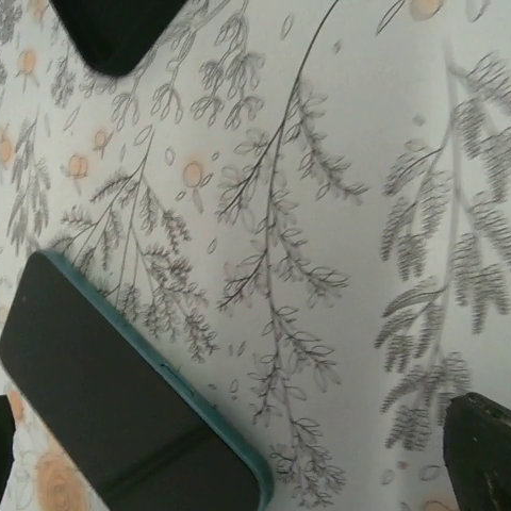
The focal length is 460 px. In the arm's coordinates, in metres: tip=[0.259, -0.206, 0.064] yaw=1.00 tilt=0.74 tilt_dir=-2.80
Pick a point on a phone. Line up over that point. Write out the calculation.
Phone: pixel (161, 457)
Going straight down, the gripper lands at: (336, 365)
Gap right in the picture ≈ -0.070 m
Gap up in the picture ≈ -0.045 m
Picture right, in the arm's axes = (cos(yaw), sin(yaw)) = (cos(1.00), sin(1.00)) = (0.540, 0.841)
Picture up, in the arm's axes = (-sin(yaw), cos(yaw)) = (-0.841, 0.540)
Move = gap right × picture right + gap up × picture up = -0.070 × (0.540, 0.841) + (-0.045) × (-0.841, 0.540) = (0.000, -0.083) m
Goal = tip + move = (0.259, -0.206) + (0.000, -0.083) = (0.259, -0.289) m
Length of the move = √(0.000² + (-0.083)²) = 0.083 m
Lined up to begin with (within 0.02 m)? 0.083 ≥ 0.02, so no
